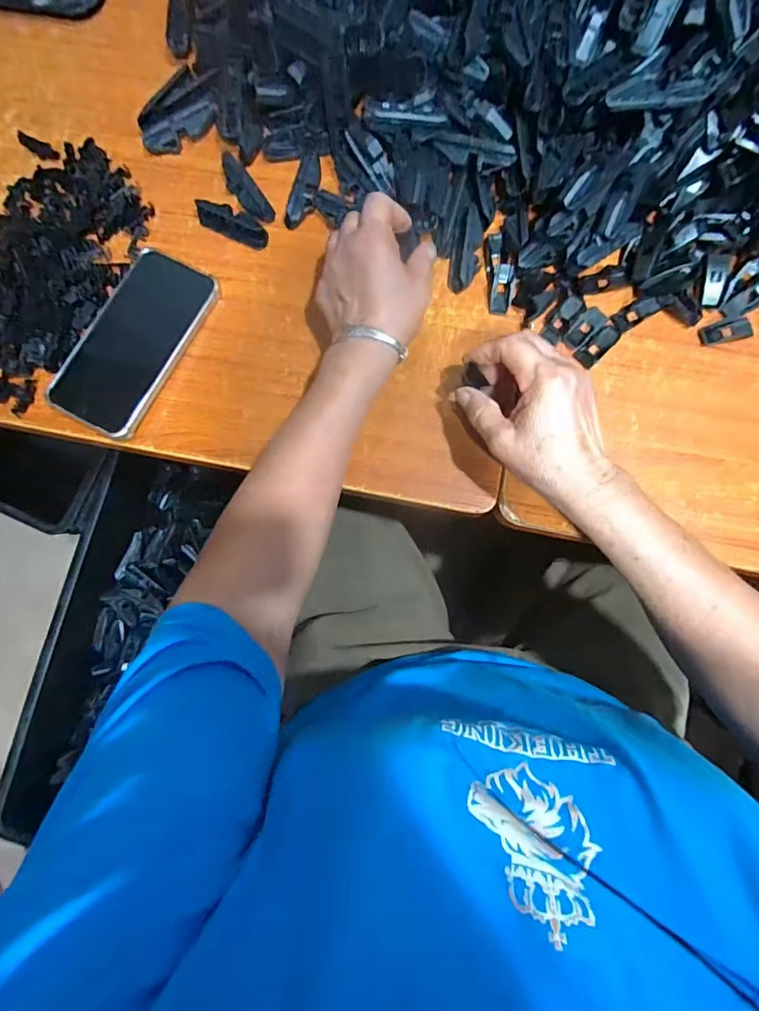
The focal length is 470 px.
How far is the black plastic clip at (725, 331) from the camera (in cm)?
39.4
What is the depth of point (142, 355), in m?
0.407
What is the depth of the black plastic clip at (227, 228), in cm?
43.0
